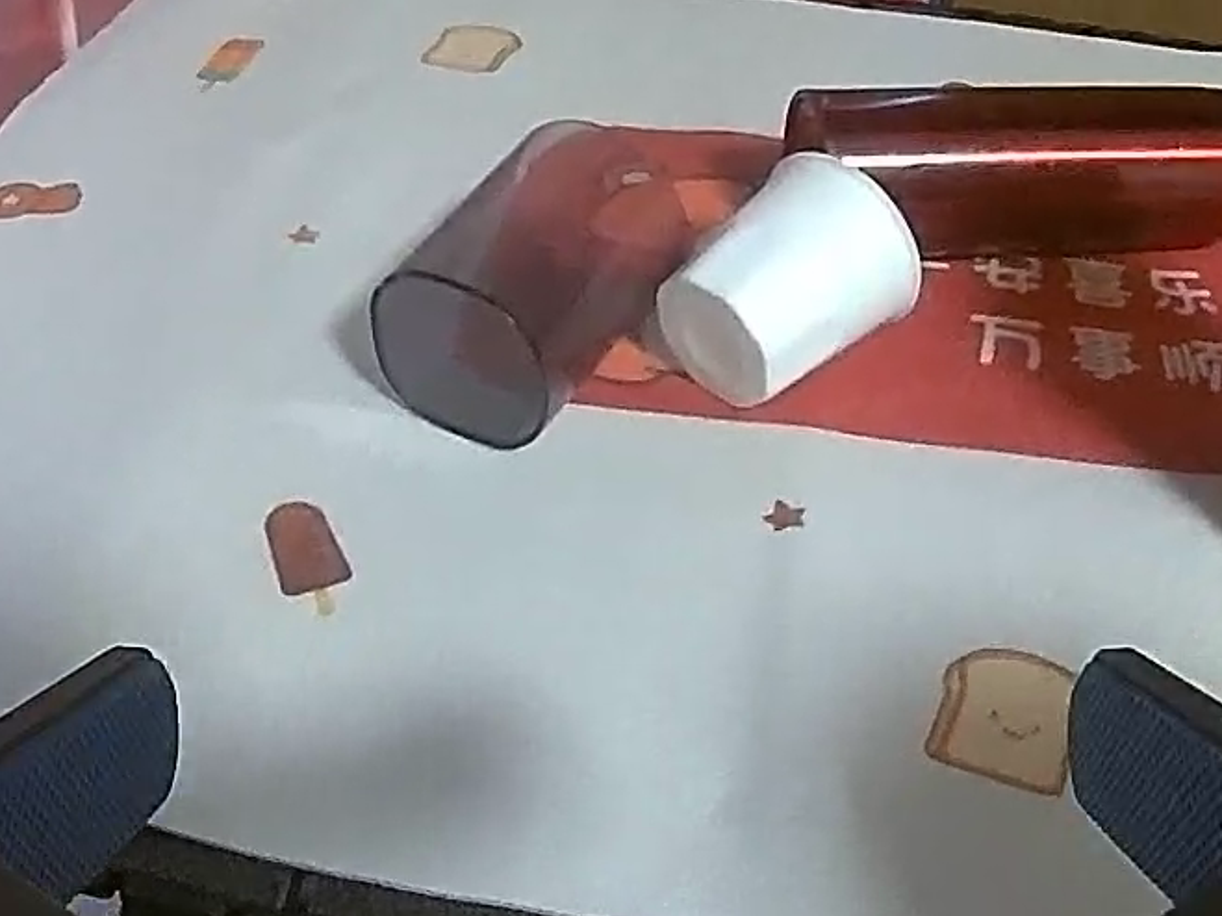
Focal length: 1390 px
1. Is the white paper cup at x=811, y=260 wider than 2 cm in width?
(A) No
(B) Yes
B
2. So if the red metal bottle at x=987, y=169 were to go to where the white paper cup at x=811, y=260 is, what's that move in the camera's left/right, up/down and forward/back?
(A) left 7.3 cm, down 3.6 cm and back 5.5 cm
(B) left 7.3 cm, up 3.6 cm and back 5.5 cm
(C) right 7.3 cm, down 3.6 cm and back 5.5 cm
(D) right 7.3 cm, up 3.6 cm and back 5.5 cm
A
